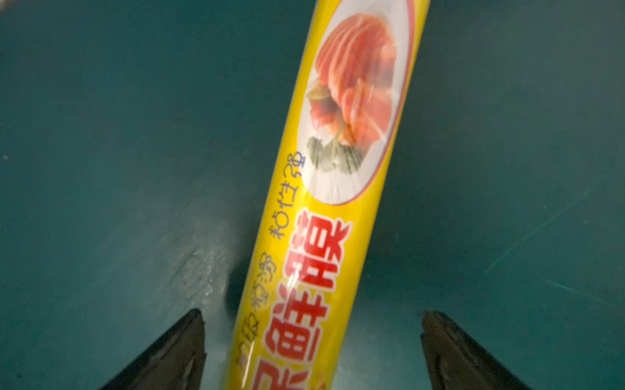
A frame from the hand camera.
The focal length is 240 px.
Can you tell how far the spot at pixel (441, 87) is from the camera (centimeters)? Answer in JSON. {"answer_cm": 11.2}
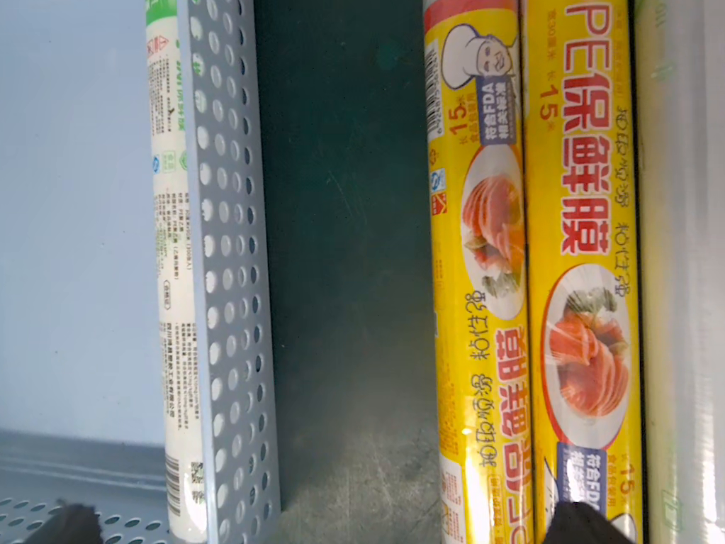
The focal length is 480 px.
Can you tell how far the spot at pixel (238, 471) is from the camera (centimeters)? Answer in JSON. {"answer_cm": 22.4}
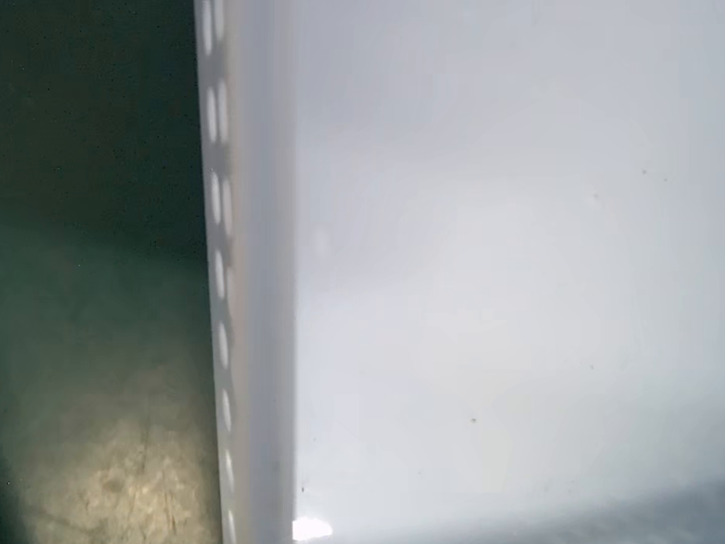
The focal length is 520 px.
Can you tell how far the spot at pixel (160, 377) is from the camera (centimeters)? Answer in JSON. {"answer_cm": 13.5}
